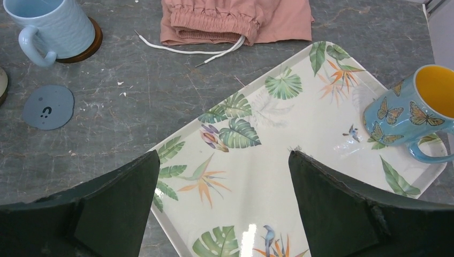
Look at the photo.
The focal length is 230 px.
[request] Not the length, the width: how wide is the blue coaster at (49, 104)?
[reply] It measures about 3.2 in.
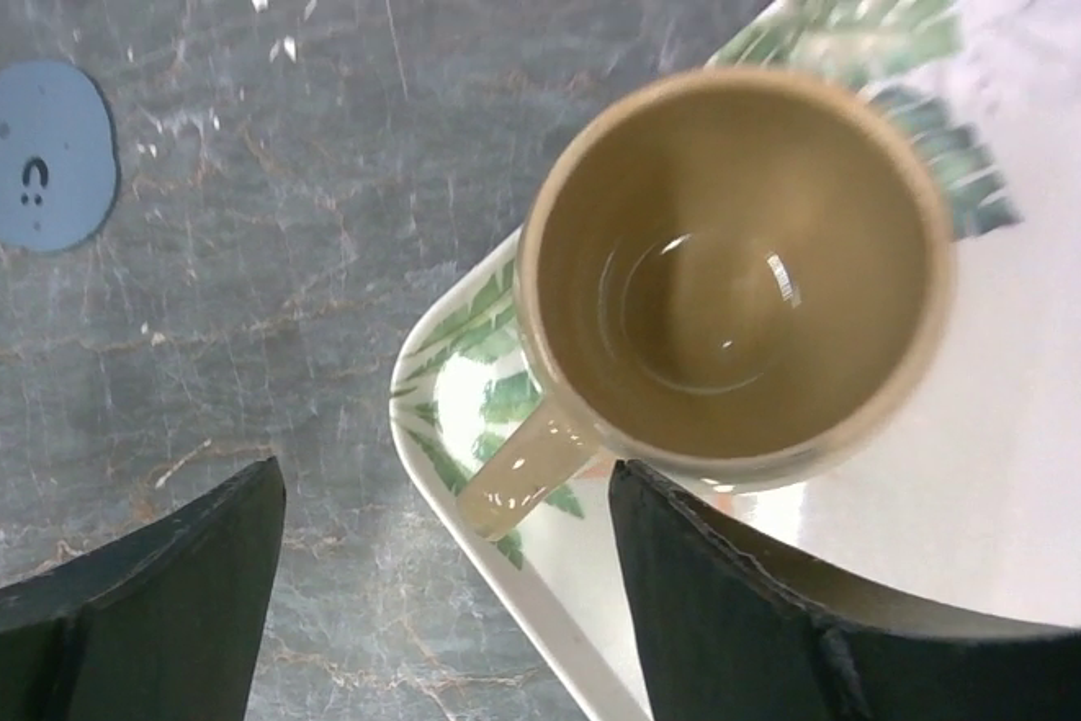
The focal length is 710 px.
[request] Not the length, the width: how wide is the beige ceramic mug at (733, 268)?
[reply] It measures about 3.3 in.
